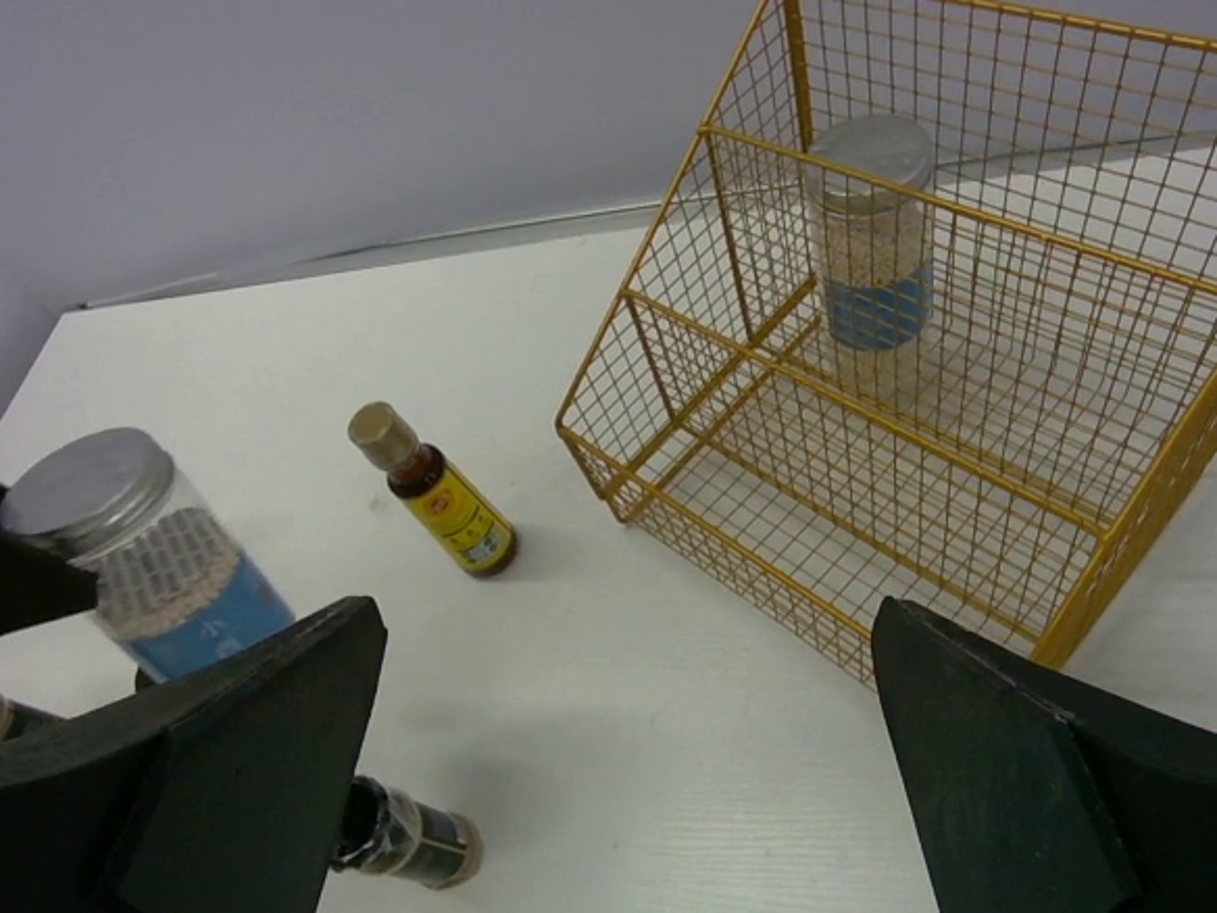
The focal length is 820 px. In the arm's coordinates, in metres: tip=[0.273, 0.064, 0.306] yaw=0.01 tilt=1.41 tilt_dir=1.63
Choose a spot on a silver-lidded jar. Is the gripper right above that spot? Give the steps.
Silver-lidded jar: pixel (109, 501)
Spot straight below the gripper: (808, 856)
Error right in the image ≈ -0.201 m
Error up in the image ≈ 0.085 m
Image right, in the arm's axes = (cos(yaw), sin(yaw)) = (cos(0.01), sin(0.01)) = (1.000, 0.010)
Image up, in the arm's axes = (-sin(yaw), cos(yaw)) = (-0.010, 1.000)
Move = error right × image right + error up × image up = -0.201 × (1.000, 0.010) + 0.085 × (-0.010, 1.000) = (-0.202, 0.083) m
New position = tip + move = (0.273, 0.064) + (-0.202, 0.083) = (0.071, 0.147) m
Length of the move = √((-0.202)² + 0.083²) = 0.218 m
Lined up (within 0.02 m)? 0.218 ≥ 0.02, so no
